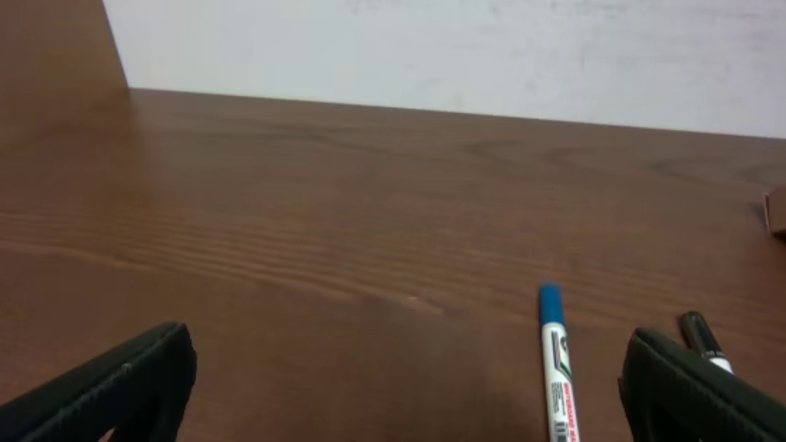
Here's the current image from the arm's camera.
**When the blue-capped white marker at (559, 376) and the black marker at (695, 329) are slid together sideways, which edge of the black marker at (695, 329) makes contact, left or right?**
Left

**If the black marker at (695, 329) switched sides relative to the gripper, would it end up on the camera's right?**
No

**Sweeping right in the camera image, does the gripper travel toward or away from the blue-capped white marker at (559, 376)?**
Toward

